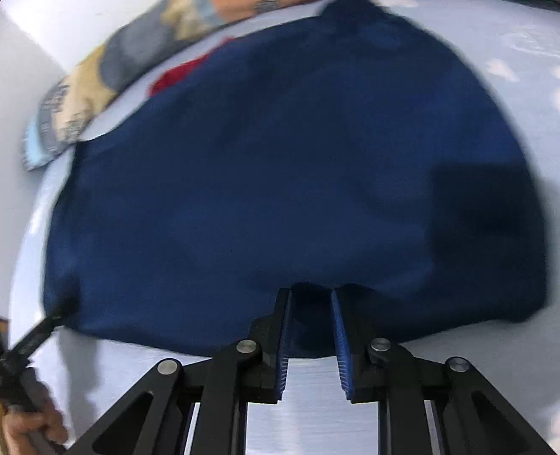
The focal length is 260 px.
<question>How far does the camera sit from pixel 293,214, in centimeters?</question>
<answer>roughly 14.2 cm</answer>
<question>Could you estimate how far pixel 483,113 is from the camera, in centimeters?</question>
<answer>roughly 10.7 cm</answer>
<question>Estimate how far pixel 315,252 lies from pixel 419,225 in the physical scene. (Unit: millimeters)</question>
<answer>roughly 53 mm</answer>
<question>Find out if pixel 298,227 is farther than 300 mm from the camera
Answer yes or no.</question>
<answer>no</answer>
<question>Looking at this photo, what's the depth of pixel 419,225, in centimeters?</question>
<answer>roughly 11.3 cm</answer>
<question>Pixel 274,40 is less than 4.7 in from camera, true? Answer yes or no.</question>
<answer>no</answer>
